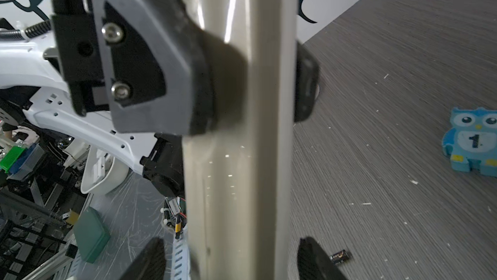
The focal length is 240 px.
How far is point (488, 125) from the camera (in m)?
0.253
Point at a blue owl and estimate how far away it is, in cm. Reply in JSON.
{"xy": [479, 145], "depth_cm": 24.8}
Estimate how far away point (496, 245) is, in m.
0.213
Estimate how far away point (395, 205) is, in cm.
27.6
